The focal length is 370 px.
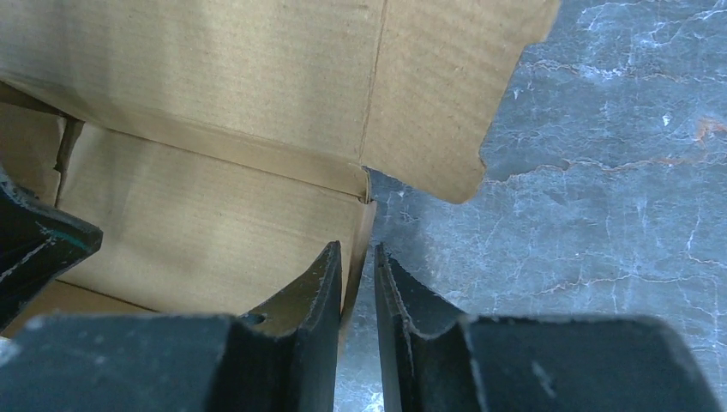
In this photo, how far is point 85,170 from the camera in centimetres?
19.7

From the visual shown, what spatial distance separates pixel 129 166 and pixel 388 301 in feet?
0.570

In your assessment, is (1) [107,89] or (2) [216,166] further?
(2) [216,166]

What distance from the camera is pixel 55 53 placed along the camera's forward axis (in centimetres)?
15.1

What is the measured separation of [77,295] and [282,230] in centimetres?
11.2

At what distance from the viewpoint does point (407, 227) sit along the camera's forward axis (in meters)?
0.188

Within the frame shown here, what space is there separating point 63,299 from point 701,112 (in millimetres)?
328

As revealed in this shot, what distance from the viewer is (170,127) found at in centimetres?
16.4

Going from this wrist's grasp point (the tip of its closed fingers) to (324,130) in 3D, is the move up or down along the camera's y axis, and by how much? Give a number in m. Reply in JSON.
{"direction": "up", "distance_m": 0.045}

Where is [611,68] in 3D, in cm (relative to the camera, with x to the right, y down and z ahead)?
(12.3, -6.8, 18.0)

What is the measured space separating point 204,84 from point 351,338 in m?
0.137

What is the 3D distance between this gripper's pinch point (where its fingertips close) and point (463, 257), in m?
0.065

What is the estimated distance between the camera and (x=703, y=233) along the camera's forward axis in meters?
0.177

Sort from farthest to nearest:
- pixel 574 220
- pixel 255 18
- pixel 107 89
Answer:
pixel 574 220 > pixel 107 89 > pixel 255 18

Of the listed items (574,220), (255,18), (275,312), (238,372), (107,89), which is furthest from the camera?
(574,220)

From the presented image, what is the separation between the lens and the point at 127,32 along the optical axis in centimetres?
14.3

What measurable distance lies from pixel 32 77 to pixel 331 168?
0.135 meters

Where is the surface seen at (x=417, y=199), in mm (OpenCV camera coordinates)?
(28, -4, 188)

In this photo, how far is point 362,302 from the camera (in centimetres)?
19.0

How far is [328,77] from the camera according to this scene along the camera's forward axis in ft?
0.430

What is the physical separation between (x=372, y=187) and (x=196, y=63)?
95 mm

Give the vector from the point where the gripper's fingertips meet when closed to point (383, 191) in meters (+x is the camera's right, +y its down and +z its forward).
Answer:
(0.013, -0.025, 0.039)

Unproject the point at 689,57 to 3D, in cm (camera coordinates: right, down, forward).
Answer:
(15.8, -7.2, 17.8)

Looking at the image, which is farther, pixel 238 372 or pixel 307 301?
pixel 307 301

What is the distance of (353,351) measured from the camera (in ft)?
0.626

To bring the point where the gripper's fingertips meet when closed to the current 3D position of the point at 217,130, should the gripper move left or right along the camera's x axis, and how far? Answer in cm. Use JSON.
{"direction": "left", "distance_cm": 5.7}

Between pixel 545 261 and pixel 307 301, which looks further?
pixel 545 261
